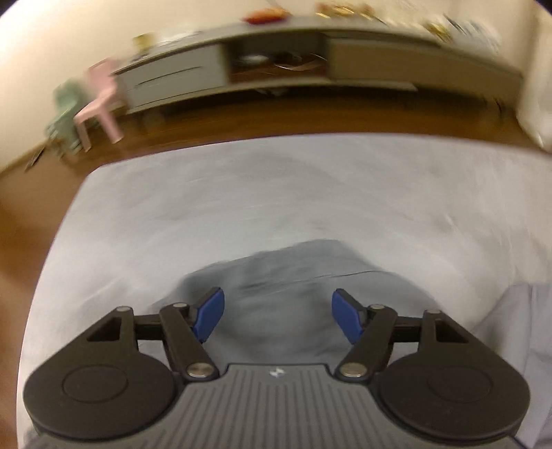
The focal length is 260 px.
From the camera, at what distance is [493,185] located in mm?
253

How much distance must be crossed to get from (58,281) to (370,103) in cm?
142.9

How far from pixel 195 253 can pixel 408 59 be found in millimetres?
1241

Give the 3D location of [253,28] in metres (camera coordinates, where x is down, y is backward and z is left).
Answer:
(-0.986, -0.922, 0.109)

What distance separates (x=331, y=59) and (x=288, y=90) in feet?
1.25

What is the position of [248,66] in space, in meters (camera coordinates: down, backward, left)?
(-0.869, -1.099, 0.139)

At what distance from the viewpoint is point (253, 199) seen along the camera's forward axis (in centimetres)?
28.2

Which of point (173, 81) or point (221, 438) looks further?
point (173, 81)

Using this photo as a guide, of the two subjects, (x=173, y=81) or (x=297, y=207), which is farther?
(x=173, y=81)

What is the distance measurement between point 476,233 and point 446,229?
0.04 meters

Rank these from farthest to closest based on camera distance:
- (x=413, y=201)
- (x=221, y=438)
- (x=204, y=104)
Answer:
(x=204, y=104)
(x=413, y=201)
(x=221, y=438)

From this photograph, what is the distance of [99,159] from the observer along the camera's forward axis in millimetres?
1235

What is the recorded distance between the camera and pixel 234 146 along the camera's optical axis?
33.8 cm

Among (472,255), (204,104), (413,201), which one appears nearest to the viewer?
(472,255)

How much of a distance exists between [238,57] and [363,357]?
1433 mm

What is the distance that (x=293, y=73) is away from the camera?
41.81 inches

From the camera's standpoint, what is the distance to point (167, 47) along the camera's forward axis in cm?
96.9

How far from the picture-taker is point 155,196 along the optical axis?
30.8 cm

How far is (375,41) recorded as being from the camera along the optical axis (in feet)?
2.73

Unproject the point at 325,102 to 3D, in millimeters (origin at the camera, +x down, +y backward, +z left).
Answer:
(-707, -1200, -259)

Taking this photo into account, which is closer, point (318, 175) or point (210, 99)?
point (318, 175)

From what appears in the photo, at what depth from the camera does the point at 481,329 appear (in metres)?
0.17

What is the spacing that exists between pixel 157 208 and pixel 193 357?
27.1 cm
